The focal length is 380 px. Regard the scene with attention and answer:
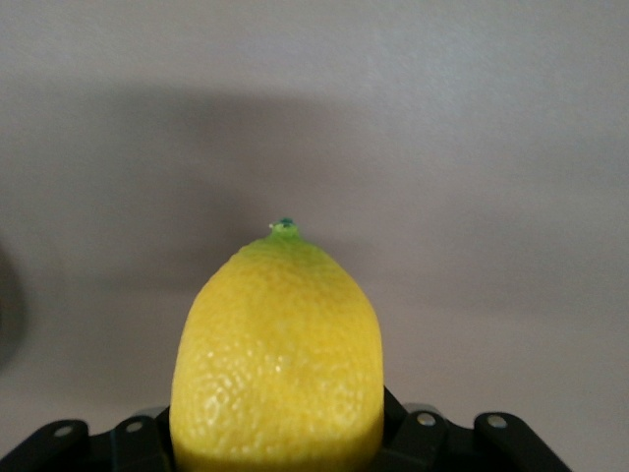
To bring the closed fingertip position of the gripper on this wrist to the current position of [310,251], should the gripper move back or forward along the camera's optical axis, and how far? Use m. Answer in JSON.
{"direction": "back", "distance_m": 0.043}

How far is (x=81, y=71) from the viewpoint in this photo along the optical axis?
240mm

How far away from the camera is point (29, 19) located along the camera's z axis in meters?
0.231

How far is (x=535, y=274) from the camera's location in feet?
0.920

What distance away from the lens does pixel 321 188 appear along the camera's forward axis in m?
0.262

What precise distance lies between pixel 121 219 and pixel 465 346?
282 mm

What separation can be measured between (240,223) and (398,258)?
0.386ft

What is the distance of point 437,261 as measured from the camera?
279 mm

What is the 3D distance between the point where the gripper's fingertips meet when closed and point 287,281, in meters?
0.074

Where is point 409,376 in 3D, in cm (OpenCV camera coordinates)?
(7.7, 11.6, 31.7)

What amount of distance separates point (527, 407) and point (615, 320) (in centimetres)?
10.2

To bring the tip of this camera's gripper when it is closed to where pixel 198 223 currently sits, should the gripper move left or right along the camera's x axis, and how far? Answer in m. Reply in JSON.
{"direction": "left", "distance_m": 0.075}

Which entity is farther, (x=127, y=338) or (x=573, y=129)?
(x=127, y=338)

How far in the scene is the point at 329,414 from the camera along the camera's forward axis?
9.3cm

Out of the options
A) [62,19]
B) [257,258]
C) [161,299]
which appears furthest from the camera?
[161,299]

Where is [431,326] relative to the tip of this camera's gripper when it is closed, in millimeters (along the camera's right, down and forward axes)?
(102, 11, 136)

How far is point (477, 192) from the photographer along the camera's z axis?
260mm

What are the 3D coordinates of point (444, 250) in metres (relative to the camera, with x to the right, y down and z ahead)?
(0.093, 0.009, 0.276)

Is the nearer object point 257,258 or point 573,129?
point 257,258

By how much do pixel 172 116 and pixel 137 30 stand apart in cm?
5.3

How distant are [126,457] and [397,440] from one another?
6.7cm

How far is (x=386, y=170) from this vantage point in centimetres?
25.7

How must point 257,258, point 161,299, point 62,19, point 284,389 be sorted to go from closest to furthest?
1. point 284,389
2. point 257,258
3. point 62,19
4. point 161,299

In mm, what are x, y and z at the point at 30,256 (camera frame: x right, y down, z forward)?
(-219, 14, 289)

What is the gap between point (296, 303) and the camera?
4.04 inches

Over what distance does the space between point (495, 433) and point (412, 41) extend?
0.214 meters

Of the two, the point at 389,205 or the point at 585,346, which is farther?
the point at 585,346
